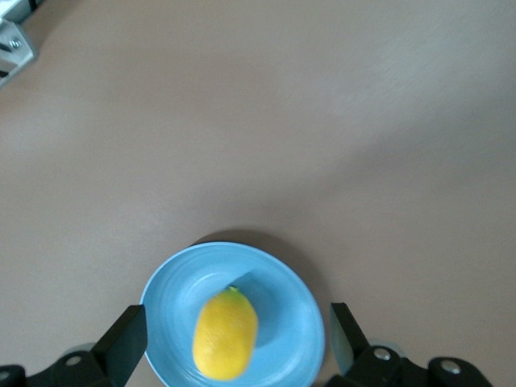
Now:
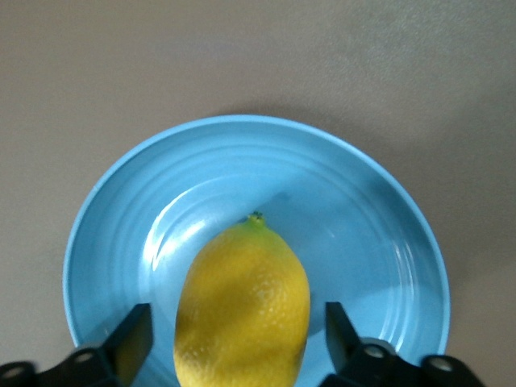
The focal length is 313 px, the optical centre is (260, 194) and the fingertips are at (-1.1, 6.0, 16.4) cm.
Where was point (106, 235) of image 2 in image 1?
[159, 290]
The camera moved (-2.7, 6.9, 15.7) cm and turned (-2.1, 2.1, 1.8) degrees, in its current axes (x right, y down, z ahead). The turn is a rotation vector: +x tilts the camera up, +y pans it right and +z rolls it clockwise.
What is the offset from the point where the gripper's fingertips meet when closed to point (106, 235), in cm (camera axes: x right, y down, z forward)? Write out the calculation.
Same point in image 1: (159, 290)
Lens distortion: small
Corrected for the turn = (159, 290) rotated by (2.1, -2.1, -1.8) degrees = (150, 282)
Disparity in y = 282 − 235 = 47 px
Pixels from centre = 282 − 194 = 88 px
Depth = (focal length × move down − pixels from centre × move ahead) ÷ disparity = (313 × 6.9 − 88 × 15.7) ÷ 47 = (2159.7 − 1381.6) ÷ 47 = 778.1 ÷ 47 = 16.6 cm
Right of the camera = (x − centre x) × depth ÷ focal length = (106 − 260) × 16.6 ÷ 313 = -8.2 cm
Down from the camera = (y − centre y) × depth ÷ focal length = (235 − 194) × 16.6 ÷ 313 = 2.2 cm
Offset = (right, down, depth) − fingertips = (-8.2, 2.2, 16.6) − (-1.1, 6.0, 16.4) = (-7.1, -3.8, 0.2) cm
Between the fingers? no
